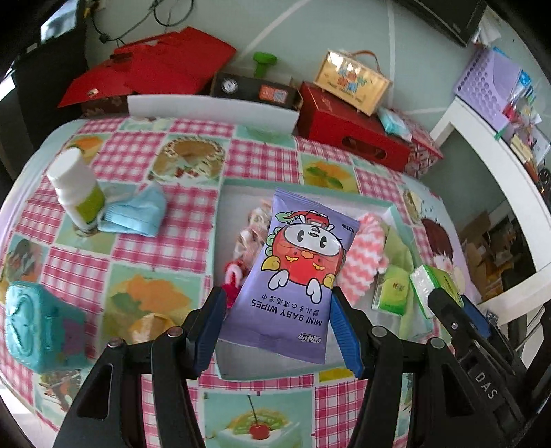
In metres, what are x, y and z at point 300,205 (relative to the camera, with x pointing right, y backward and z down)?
(0.016, -0.128, -0.019)

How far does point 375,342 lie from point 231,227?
0.22 metres

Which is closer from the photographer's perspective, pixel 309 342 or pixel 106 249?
pixel 309 342

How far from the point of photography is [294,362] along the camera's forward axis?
19.6 centimetres

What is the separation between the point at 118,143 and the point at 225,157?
212 millimetres

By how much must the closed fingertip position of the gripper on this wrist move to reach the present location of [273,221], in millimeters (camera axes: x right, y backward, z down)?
(0, 8, -43)

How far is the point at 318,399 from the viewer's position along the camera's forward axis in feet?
0.59

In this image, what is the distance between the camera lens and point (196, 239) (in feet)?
0.79

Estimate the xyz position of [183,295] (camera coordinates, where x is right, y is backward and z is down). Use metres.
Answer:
(-0.097, -0.205, 0.062)

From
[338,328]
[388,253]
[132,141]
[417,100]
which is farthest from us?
[417,100]

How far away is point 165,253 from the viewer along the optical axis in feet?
0.73

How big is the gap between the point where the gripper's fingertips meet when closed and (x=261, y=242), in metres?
0.11

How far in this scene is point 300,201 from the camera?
13.0cm

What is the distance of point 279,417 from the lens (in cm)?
16.0

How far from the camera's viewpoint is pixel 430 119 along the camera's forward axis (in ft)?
1.97

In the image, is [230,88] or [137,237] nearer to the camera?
[137,237]

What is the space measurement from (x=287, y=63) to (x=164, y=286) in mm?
712

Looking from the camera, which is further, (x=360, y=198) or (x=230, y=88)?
(x=230, y=88)

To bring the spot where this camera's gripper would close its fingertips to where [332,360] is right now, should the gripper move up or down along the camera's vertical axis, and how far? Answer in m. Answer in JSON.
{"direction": "down", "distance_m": 0.106}

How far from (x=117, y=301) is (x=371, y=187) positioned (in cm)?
45.3

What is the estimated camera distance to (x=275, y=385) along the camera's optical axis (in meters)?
0.18

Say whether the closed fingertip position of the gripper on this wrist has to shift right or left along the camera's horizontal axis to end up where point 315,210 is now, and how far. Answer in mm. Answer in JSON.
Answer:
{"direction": "right", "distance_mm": 25}

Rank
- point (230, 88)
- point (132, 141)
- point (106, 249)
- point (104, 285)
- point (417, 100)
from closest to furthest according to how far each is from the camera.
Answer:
point (104, 285) → point (106, 249) → point (132, 141) → point (230, 88) → point (417, 100)

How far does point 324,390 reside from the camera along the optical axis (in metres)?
0.18

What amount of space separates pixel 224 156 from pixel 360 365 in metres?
0.33

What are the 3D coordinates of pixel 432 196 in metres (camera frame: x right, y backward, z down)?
(0.442, -0.465, -0.114)

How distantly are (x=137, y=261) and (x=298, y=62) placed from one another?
710mm
